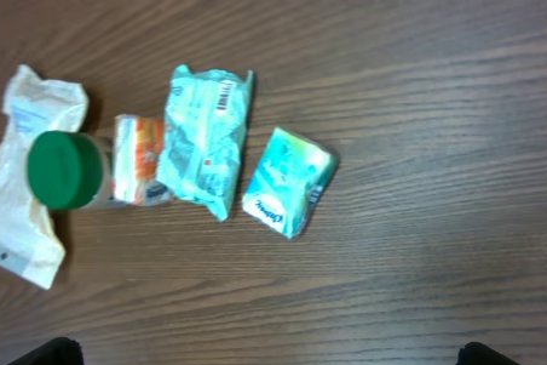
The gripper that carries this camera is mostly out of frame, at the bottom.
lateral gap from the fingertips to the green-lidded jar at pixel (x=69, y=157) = left 17 cm
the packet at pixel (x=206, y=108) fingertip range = 28 cm
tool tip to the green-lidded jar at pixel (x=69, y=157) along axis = 24 cm
